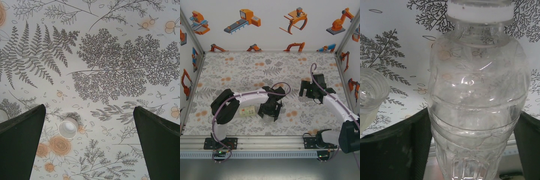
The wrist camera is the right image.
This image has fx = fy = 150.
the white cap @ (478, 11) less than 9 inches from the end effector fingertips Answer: Yes.
